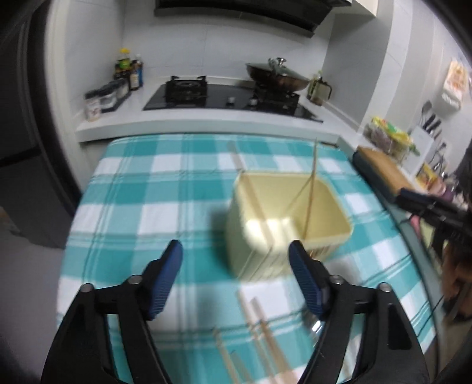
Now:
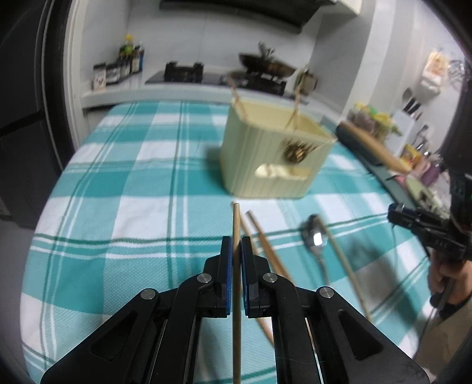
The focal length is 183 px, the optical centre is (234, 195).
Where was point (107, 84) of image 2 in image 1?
[102, 112]
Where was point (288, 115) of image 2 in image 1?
[302, 181]
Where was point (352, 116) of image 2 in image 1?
[368, 131]
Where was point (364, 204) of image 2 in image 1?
[373, 260]
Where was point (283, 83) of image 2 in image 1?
[296, 95]
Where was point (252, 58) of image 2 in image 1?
[262, 71]
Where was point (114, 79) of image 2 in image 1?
[110, 105]
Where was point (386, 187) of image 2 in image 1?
[399, 228]
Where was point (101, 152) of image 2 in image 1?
[101, 218]
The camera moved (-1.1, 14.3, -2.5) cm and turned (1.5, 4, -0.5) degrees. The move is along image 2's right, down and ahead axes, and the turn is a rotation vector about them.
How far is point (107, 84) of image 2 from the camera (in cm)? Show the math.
In image 1: (102, 112)
Lens distortion: too large to triangulate
Depth by eye ~ 50.4 cm
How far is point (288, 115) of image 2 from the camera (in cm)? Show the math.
In image 1: (302, 181)
Lens distortion: too large to triangulate
Depth by eye ~ 32.6 cm
